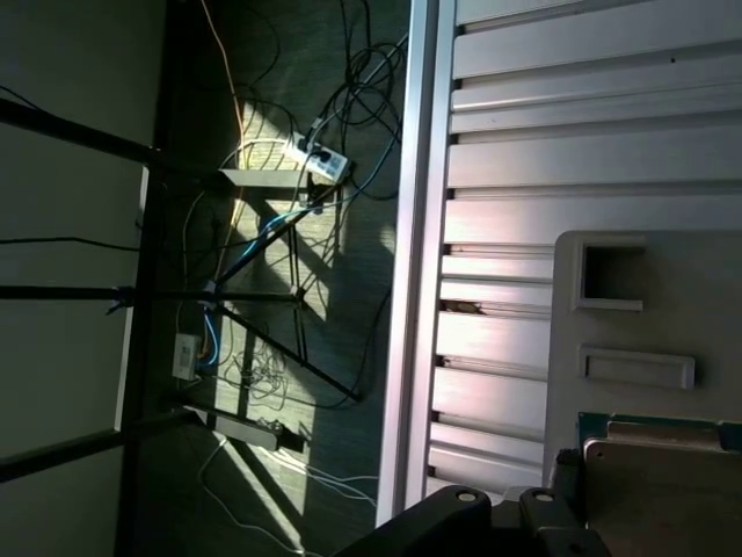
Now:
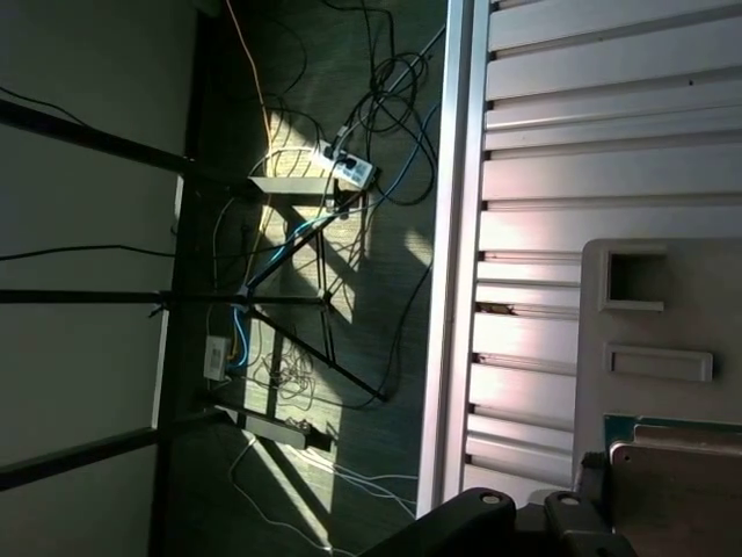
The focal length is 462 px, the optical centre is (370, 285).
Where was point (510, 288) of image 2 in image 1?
[478, 284]
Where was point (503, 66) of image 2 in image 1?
[472, 42]
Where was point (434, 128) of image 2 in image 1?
hidden
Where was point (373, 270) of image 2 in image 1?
[348, 267]
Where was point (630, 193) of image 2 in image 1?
[607, 181]
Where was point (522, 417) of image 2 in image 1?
[489, 425]
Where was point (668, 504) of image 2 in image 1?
on the gripper
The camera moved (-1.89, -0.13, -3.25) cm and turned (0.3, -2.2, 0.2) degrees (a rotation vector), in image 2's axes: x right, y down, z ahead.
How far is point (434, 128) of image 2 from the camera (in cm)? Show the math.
In image 1: hidden, so can't triangulate
Depth ~ 111.6 cm
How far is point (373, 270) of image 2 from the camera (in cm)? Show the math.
In image 1: (348, 267)
Lens distortion: small
Corrected for the turn = (348, 267) rotated by (-0.3, 2.2, -0.2) degrees = (366, 269)
Parallax in x = 366 - 373 = -7 px, too small to triangulate
Depth ~ 115.7 cm
